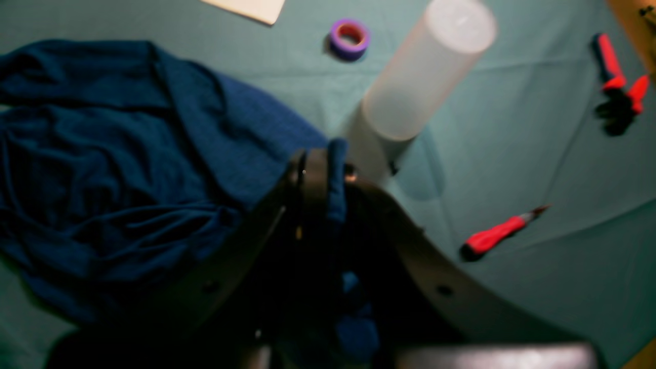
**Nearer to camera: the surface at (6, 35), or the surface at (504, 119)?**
The surface at (6, 35) is nearer the lens.

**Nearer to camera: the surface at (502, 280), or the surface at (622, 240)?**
The surface at (502, 280) is nearer the lens.

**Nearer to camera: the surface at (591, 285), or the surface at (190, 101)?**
The surface at (190, 101) is nearer the lens.

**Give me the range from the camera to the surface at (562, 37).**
I'd say 0.456 m.

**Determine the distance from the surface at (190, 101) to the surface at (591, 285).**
0.483 m

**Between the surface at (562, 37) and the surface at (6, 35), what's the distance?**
Somewhere around 0.736 m.

